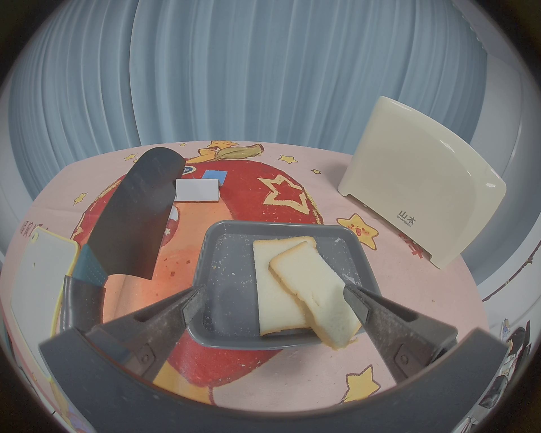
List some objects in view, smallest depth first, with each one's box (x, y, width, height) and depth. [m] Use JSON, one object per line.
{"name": "gray rectangular tray", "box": [188, 220, 192, 130], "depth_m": 0.088}
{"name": "white bread slice", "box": [253, 237, 63, 98], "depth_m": 0.092}
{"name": "white bread slice", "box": [269, 242, 92, 108], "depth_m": 0.112}
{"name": "white eraser block", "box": [175, 178, 45, 24], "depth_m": 0.166}

